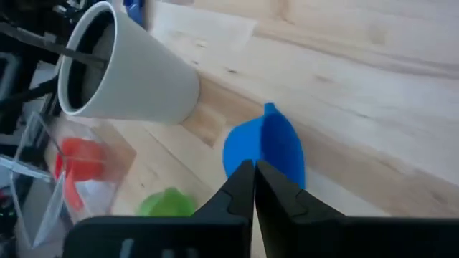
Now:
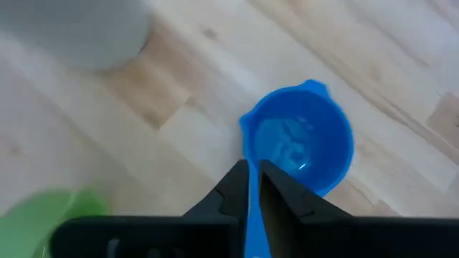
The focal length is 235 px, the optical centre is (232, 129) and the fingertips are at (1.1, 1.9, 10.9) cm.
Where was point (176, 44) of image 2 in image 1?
[214, 87]
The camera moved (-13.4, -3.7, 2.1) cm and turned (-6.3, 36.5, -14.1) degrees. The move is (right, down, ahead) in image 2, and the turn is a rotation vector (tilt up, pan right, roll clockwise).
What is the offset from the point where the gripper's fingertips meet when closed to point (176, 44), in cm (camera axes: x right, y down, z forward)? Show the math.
Same point in image 1: (214, 87)
Lens distortion: small
Without the rotation = (214, 87) rotated by (6.3, -36.5, 14.1) degrees = (48, 15)
Disparity in x = 48 - 176 = -128 px
Pixels from centre = 48 - 232 = -184 px
Depth = (focal length * move right - pixels from centre * move ahead) / disparity = (235 * (-13.4) - (-184) * 2.1) / (-128) = (-3149 - (-386.4)) / (-128) = -2762.6 / (-128) = 21.6 cm
Right of the camera = (x - centre x) * depth / focal length = (176 - 232) * 21.6 / 235 = -5.1 cm
Down from the camera = (y - centre y) * depth / focal length = (44 - 129) * 21.6 / 235 = -7.8 cm
Offset = (right, down, depth) - fingertips = (-5.1, -7.8, 21.6) - (1.1, 1.9, 10.9) = (-6.2, -9.7, 10.7) cm
Between the fingers? no
